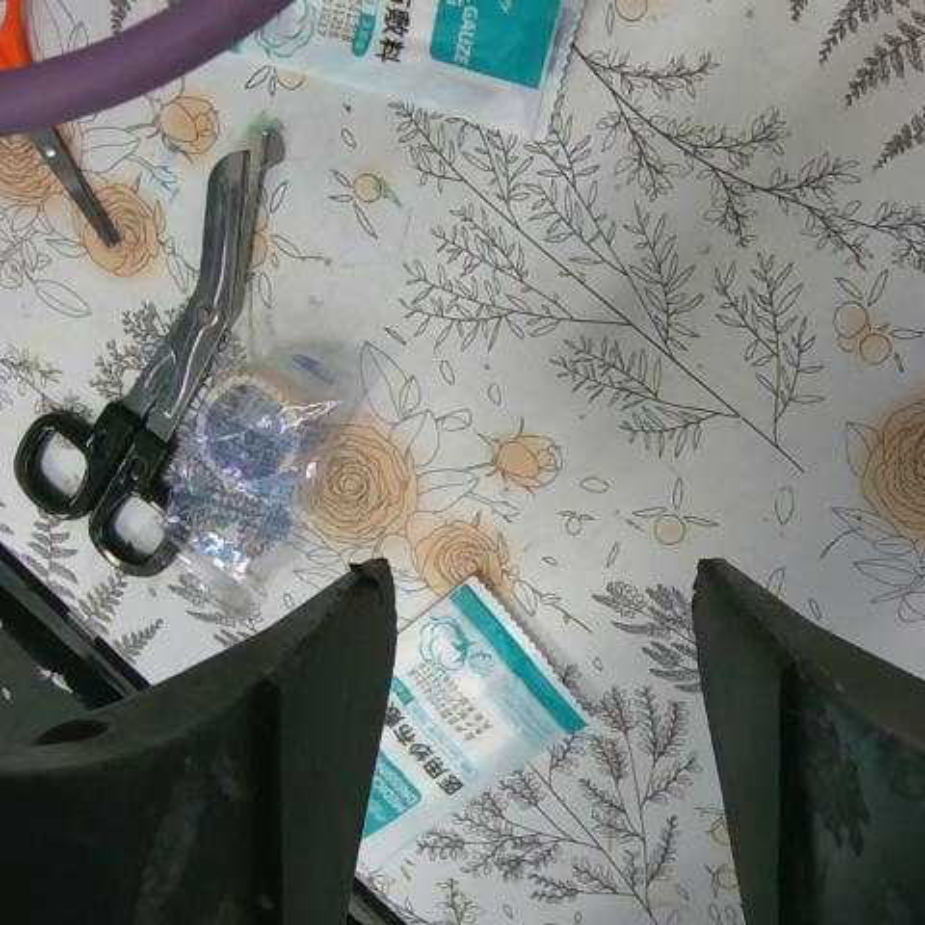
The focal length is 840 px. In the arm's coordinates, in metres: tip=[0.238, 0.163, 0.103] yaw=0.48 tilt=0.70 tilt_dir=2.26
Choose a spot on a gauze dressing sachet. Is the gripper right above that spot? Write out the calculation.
Gauze dressing sachet: pixel (457, 56)
Going straight down, the gripper lands at: (604, 469)
Error right in the image ~ -0.041 m
Error up in the image ~ 0.114 m
Image right, in the arm's axes = (cos(yaw), sin(yaw)) = (cos(0.48), sin(0.48)) = (0.887, 0.462)
Image up, in the arm's axes = (-sin(yaw), cos(yaw)) = (-0.462, 0.887)
Move = error right * image right + error up * image up = -0.041 * (0.887, 0.462) + 0.114 * (-0.462, 0.887) = (-0.089, 0.082) m
Target = tip + move = (0.238, 0.163) + (-0.089, 0.082) = (0.149, 0.245) m
Length of the move = sqrt((-0.089)**2 + 0.082**2) = 0.121 m
Lined up (within 0.02 m)? 0.121 >= 0.02, so no
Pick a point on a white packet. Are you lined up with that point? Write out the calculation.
White packet: pixel (480, 704)
Going straight down, the gripper lands at: (604, 469)
Error right in the image ~ -0.039 m
Error up in the image ~ -0.077 m
Image right, in the arm's axes = (cos(yaw), sin(yaw)) = (cos(0.48), sin(0.48)) = (0.887, 0.462)
Image up, in the arm's axes = (-sin(yaw), cos(yaw)) = (-0.462, 0.887)
Move = error right * image right + error up * image up = -0.039 * (0.887, 0.462) + (-0.077) * (-0.462, 0.887) = (0.001, -0.086) m
Target = tip + move = (0.238, 0.163) + (0.001, -0.086) = (0.239, 0.077) m
Length of the move = sqrt(0.001**2 + (-0.086)**2) = 0.086 m
Lined up (within 0.02 m)? 0.086 >= 0.02, so no
